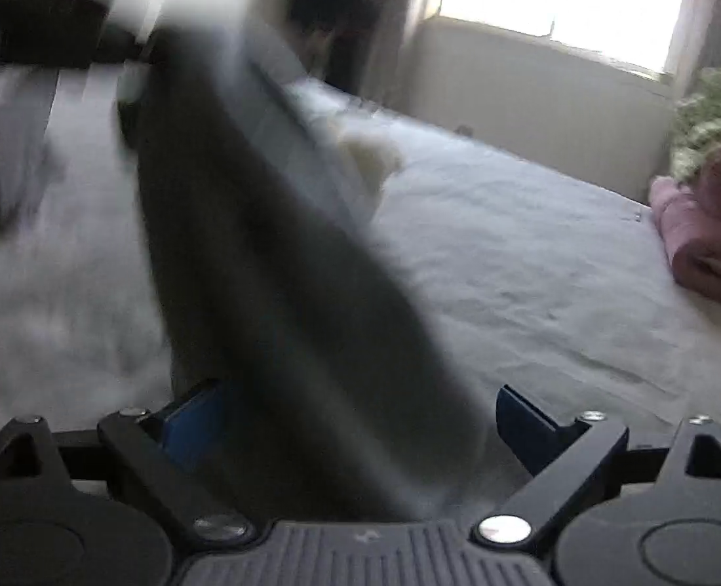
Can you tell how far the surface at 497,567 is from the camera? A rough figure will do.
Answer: Close to 5 centimeters.
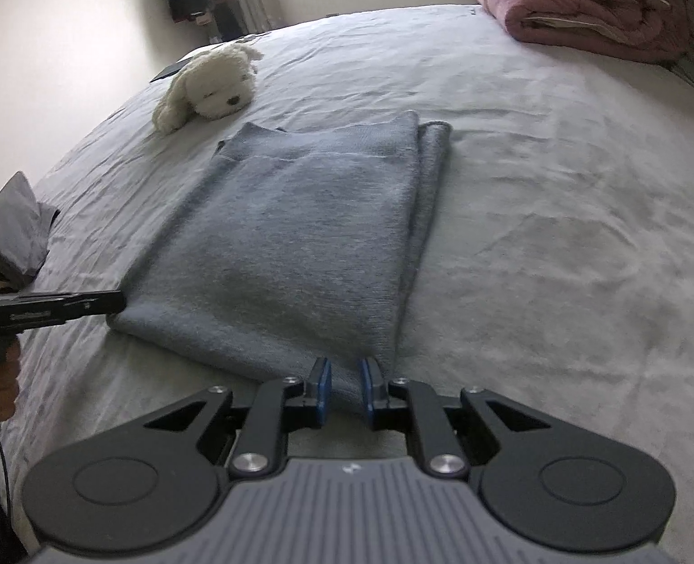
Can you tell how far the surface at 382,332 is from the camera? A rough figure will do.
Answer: Close to 17 centimeters.
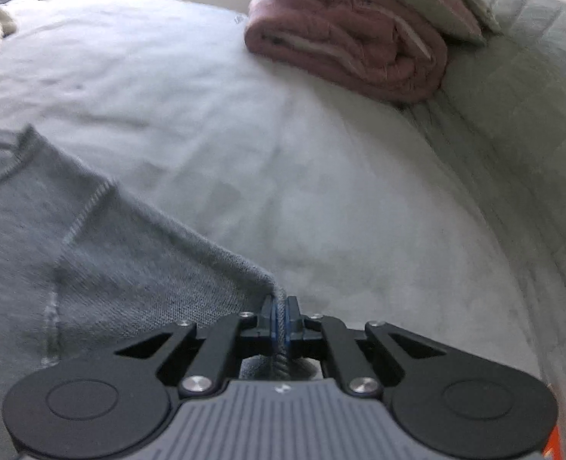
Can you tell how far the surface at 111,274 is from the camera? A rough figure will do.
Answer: Close to 13 centimeters.
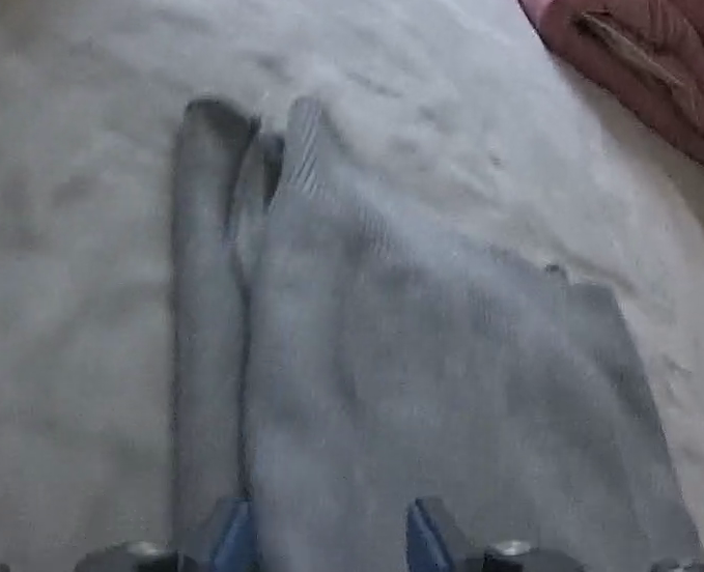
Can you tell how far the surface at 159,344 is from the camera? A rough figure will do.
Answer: Close to 21 centimeters.
